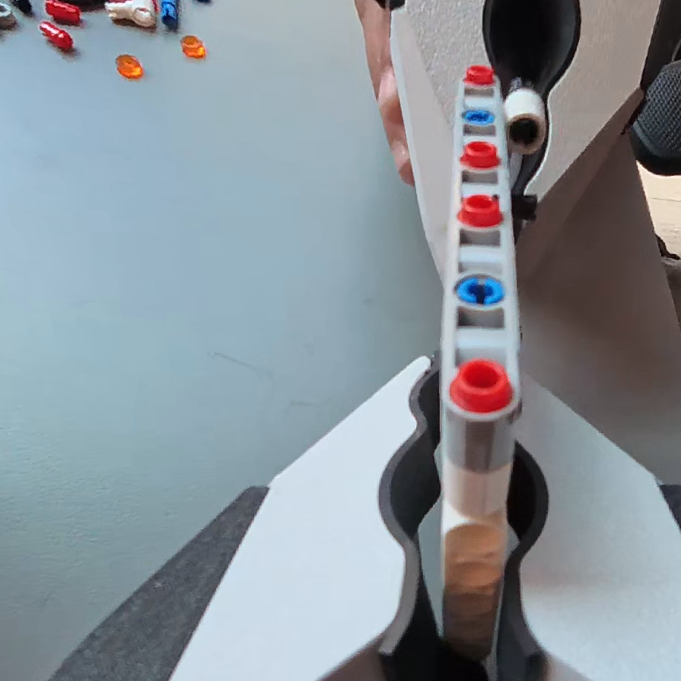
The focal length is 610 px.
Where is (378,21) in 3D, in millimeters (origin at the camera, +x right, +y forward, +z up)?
(15, 197, 89)

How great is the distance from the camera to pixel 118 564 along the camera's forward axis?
0.517 ft

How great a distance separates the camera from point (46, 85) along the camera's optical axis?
0.253m

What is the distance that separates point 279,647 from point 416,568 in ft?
0.064

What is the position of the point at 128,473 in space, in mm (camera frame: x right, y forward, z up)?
(-52, 171, -37)

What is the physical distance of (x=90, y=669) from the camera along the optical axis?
71mm

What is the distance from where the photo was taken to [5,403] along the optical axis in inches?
7.18

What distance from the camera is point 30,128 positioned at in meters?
0.241

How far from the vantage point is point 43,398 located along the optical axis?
0.602ft

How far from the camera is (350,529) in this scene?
3.39 inches

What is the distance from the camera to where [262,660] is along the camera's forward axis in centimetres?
6.8

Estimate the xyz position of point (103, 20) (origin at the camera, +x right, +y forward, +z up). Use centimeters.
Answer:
(-8.0, 27.5, 11.2)

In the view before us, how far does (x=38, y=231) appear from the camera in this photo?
21.6 centimetres
